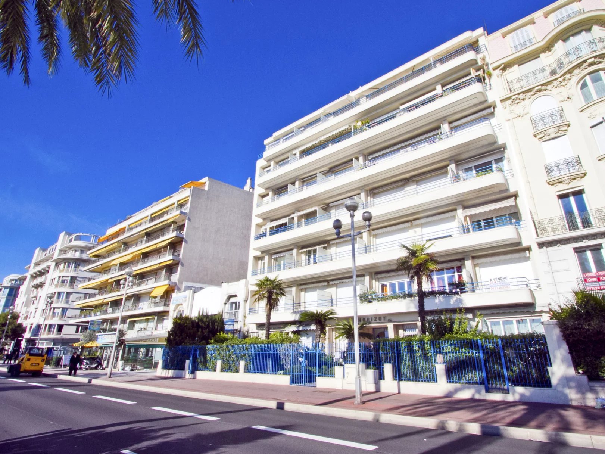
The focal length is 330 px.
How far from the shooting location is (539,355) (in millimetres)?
10080

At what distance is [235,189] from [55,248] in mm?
44191

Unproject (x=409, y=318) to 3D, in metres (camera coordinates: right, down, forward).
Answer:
(6.57, 5.56, 19.99)

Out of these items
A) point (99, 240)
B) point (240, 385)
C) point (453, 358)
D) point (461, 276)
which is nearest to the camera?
point (453, 358)

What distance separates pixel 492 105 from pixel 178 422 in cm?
2378

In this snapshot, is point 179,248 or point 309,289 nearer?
point 309,289

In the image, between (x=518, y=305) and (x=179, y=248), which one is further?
(x=179, y=248)

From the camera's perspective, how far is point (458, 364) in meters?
11.5

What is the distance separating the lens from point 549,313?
1520 centimetres

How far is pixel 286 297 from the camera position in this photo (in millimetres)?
27875

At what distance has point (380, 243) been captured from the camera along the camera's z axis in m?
23.5

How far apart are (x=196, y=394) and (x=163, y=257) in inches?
1062

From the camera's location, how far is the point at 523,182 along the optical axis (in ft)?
60.8

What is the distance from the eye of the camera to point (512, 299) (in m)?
16.5

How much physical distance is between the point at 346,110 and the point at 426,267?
1886 cm

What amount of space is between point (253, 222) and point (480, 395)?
26.1 m

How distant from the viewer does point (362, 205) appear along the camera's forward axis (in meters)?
25.0

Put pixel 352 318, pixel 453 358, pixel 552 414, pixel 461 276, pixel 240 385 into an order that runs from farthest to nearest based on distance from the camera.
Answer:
pixel 352 318
pixel 461 276
pixel 240 385
pixel 453 358
pixel 552 414

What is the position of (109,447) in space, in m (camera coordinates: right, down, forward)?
(-3.09, 3.56, 5.44)

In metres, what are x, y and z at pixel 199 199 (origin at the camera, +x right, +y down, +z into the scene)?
(-11.65, -3.13, 37.92)

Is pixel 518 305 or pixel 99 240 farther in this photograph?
pixel 99 240

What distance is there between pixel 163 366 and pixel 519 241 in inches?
949

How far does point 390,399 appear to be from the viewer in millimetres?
10655
